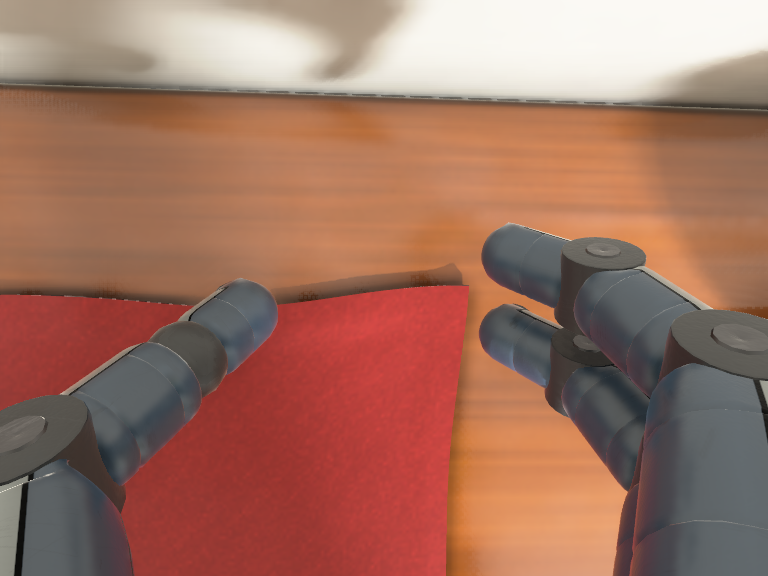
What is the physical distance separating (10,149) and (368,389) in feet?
0.61

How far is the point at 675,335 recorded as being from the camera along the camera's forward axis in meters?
0.07

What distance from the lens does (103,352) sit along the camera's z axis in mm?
202

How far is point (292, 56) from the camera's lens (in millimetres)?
183

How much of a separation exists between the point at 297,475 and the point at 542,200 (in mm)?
162

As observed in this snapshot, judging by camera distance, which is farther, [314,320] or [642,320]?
[314,320]

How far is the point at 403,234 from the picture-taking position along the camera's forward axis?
213mm

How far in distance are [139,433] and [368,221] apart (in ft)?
0.47

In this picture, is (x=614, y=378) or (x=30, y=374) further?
(x=30, y=374)

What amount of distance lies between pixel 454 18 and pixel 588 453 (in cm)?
18.6

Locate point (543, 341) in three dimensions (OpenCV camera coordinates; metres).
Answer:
(0.038, 0.013, 0.114)

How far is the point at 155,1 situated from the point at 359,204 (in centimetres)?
10.2

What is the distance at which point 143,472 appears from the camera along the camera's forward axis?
202 millimetres

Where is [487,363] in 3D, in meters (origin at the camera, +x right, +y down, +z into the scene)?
(0.046, 0.034, 0.214)

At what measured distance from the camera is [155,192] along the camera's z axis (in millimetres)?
208

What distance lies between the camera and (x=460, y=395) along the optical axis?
21.4cm

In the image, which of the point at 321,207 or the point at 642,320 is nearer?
the point at 642,320

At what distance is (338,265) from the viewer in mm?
212

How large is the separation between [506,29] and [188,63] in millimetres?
121

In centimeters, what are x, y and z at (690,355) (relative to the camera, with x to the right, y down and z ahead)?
(4.3, 0.9, 6.7)

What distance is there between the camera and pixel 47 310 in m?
0.20
